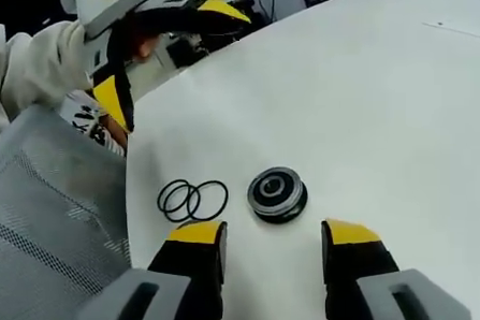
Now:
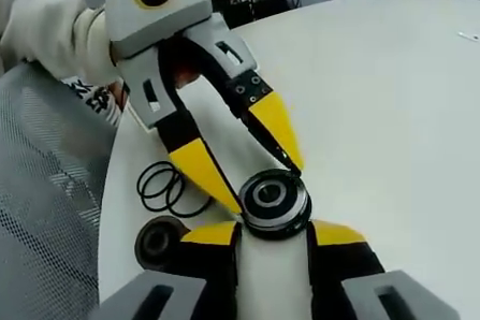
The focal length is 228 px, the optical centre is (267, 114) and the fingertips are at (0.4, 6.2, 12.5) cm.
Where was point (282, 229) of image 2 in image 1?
[282, 213]
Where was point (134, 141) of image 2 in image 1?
[146, 163]
